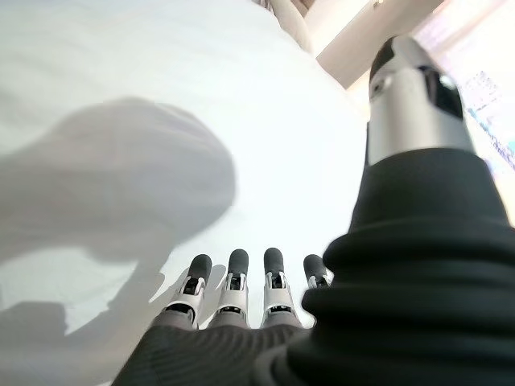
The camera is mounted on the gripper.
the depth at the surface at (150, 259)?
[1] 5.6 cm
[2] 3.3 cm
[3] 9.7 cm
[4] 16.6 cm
[4]
